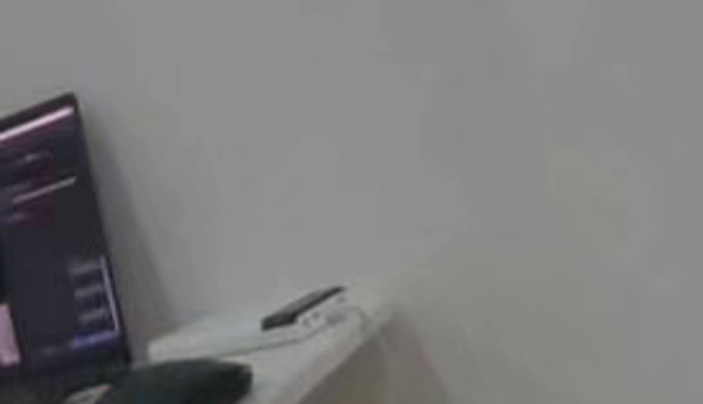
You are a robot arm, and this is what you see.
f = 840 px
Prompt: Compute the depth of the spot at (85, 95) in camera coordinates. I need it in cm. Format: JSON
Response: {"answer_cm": 82.1}

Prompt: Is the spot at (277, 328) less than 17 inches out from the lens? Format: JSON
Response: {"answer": false}

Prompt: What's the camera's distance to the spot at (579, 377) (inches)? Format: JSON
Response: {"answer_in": 26.4}

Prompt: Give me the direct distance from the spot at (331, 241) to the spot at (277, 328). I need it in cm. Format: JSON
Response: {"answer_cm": 11.1}

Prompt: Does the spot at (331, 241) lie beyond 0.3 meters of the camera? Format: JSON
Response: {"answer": true}

